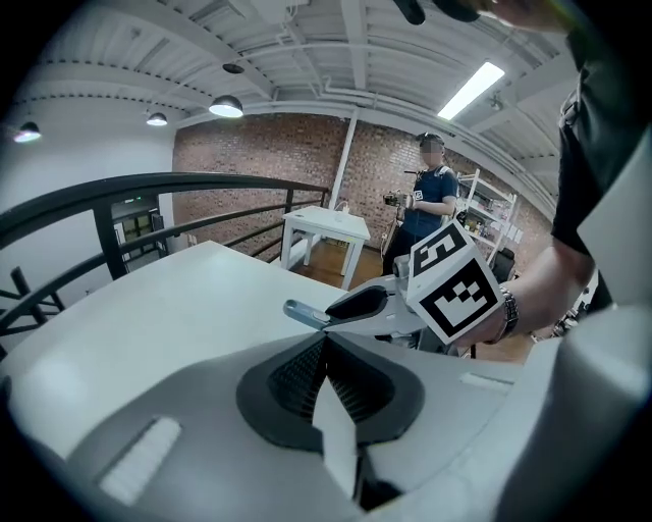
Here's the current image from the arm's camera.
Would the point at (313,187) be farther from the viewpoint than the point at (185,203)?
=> No
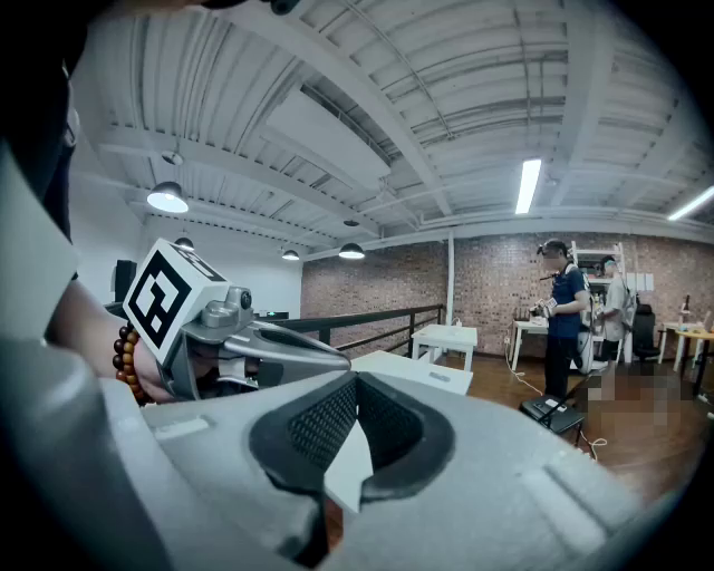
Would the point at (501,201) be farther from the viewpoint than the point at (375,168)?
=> Yes
